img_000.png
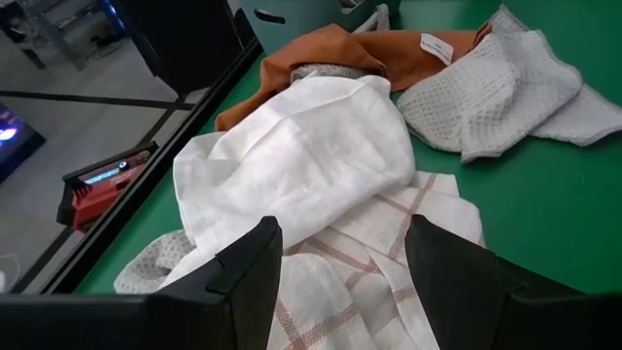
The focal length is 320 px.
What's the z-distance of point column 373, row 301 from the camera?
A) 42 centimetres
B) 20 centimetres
B

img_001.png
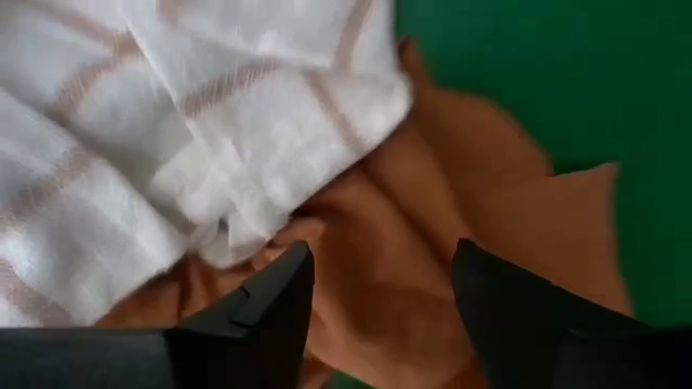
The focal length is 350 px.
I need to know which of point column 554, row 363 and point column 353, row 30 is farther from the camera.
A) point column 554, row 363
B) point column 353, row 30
B

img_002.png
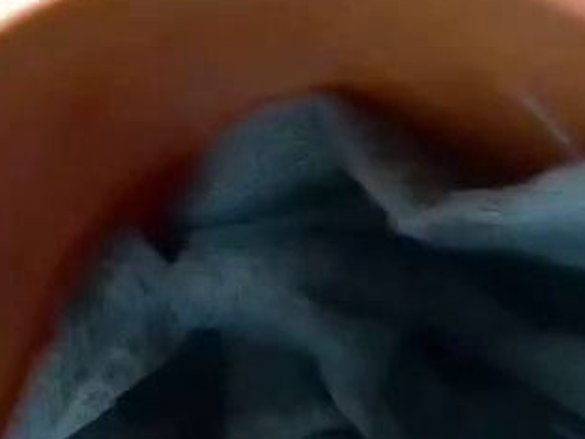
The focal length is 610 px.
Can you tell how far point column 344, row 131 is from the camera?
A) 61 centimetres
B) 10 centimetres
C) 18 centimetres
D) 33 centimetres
B

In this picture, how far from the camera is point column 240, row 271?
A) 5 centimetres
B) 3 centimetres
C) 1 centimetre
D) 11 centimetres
D

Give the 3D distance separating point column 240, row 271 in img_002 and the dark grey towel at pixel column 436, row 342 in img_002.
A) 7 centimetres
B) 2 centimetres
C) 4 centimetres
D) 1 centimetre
C

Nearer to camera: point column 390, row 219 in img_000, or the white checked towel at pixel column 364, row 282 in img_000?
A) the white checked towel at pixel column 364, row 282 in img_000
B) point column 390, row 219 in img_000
A

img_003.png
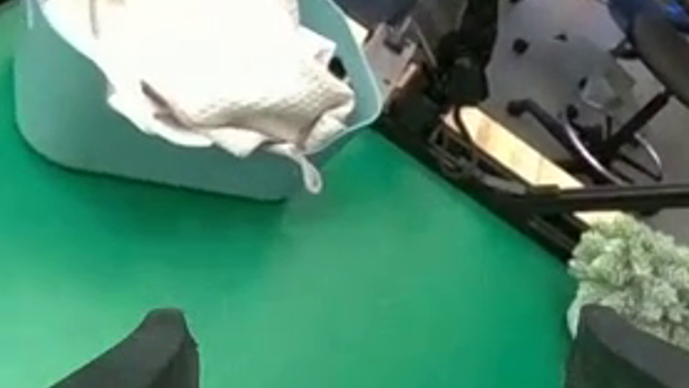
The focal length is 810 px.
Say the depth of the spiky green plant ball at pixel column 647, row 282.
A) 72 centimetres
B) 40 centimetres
A

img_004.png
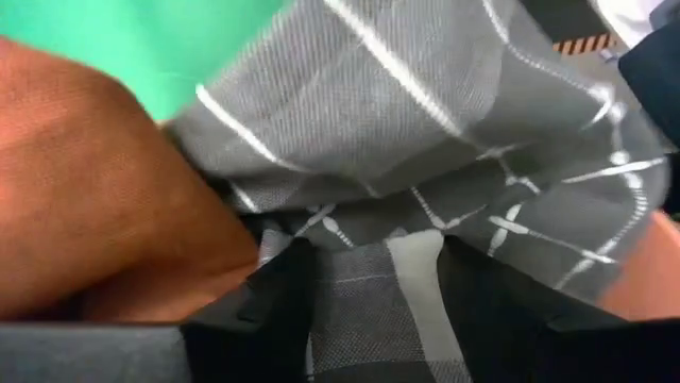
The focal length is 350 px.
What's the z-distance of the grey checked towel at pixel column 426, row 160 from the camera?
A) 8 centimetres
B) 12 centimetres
A

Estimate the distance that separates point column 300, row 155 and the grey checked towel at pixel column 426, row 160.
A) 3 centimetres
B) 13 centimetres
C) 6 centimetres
A

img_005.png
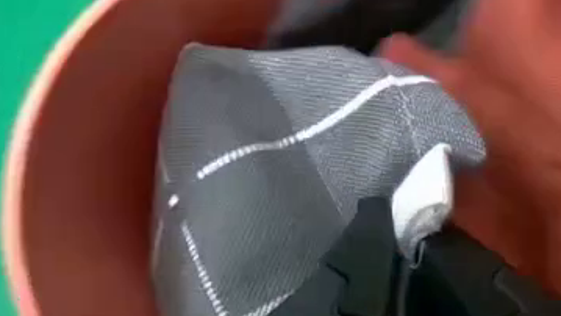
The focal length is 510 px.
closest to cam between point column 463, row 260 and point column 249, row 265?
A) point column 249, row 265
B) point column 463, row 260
B

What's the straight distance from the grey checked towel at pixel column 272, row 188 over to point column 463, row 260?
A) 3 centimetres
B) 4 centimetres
B

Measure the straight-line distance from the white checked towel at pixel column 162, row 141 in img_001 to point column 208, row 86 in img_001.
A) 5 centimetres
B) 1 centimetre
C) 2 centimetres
C

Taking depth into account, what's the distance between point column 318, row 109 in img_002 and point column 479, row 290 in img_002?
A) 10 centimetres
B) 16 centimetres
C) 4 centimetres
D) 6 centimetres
C

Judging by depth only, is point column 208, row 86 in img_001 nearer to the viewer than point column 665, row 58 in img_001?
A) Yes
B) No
A

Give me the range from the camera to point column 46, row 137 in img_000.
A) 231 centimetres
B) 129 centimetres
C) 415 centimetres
A

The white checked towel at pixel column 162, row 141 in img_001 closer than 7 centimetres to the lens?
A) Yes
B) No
B

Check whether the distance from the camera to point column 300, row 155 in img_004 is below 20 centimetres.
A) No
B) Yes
B

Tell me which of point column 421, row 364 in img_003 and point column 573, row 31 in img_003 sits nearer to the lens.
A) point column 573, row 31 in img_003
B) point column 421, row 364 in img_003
B

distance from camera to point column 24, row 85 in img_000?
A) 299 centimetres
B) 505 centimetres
A

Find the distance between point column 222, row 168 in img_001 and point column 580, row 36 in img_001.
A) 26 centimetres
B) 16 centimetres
B

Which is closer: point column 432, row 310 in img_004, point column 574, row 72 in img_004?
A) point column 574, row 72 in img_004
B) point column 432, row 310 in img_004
A

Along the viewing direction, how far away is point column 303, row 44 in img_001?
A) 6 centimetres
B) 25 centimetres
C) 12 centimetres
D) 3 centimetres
C

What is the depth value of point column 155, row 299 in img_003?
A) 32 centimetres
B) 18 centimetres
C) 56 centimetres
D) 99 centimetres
C

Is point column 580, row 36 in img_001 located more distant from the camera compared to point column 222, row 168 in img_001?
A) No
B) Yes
B

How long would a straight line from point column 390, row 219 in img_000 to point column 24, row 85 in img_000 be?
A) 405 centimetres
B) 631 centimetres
A

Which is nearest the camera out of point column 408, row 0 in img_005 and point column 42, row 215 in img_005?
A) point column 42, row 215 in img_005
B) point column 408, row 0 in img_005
A

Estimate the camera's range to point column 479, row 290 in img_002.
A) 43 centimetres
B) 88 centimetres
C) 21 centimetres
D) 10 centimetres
D

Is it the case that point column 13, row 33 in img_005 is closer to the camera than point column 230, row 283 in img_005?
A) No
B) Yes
A

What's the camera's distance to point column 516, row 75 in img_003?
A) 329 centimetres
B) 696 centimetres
A

